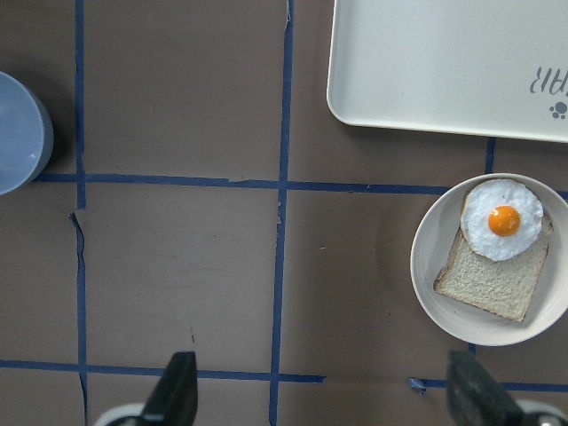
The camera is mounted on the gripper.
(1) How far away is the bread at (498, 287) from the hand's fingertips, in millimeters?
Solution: 393 millimeters.
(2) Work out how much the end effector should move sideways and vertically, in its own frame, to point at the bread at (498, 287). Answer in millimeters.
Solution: Right 230 millimeters and down 63 millimeters.
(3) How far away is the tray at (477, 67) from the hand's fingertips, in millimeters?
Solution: 435 millimeters.
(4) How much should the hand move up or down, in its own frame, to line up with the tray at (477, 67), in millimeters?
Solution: Up 190 millimeters.
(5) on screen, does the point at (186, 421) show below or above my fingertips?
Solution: Below.
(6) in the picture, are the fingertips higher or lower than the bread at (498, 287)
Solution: Lower.
